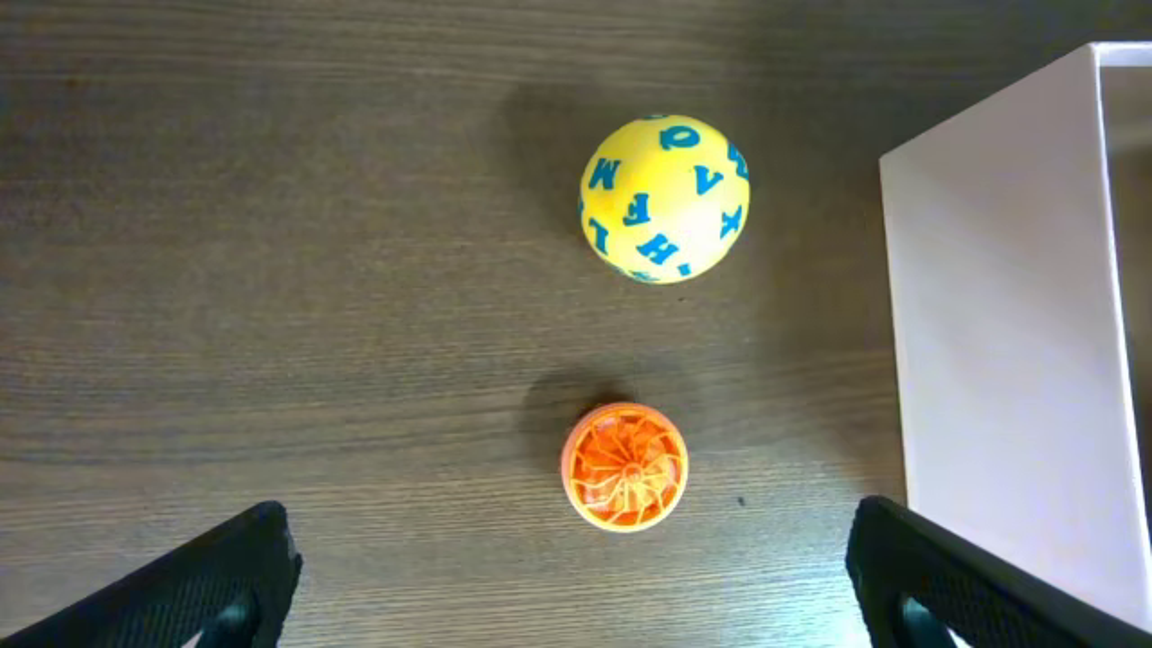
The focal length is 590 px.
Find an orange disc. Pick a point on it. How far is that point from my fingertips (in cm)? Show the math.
Where the fingertips would meet: pixel (572, 532), depth ≈ 9.5 cm
Orange disc: pixel (625, 452), depth ≈ 23.3 cm
Forward = object depth - fingertip depth = 23.3 - 9.5 = 13.8 cm
Right of the fingertips ≈ 2.0 cm
Down from the fingertips ≈ 1.7 cm
Straight-line distance = sqrt(forward^2 + right^2 + down^2) = sqrt(13.8^2 + 2.0^2 + 1.7^2) = 14.0 cm
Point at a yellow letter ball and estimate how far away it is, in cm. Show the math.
Location: (666, 189)
Edge pixels: (615, 268), (713, 128)
Apparent size = sqrt((713 - 615)^2 + (268 - 128)^2) = 171 px
True size ≈ 6.3 cm
Distance from the camera = focal length * true size / apparent size = 590 * 6.3 / 171 = 21.7 cm
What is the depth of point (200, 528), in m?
0.24
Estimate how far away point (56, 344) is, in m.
0.24
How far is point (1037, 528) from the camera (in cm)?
20.6
